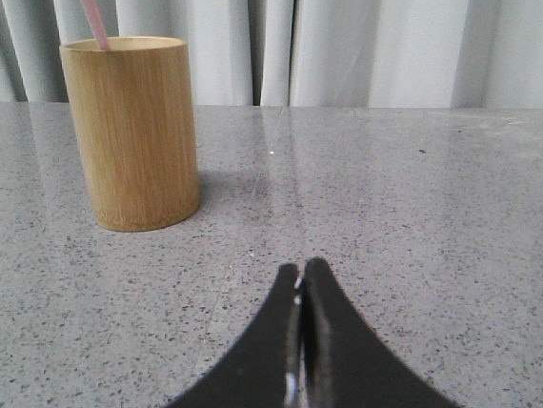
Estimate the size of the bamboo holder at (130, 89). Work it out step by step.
True size ≈ 14.7 cm
Opposite edges: (122, 37), (140, 230)
Apparent size = √((140 − 122)² + (230 − 37)²) = 194 px
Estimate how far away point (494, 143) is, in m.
0.533
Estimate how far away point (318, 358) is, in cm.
7.6
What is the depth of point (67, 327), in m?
0.248
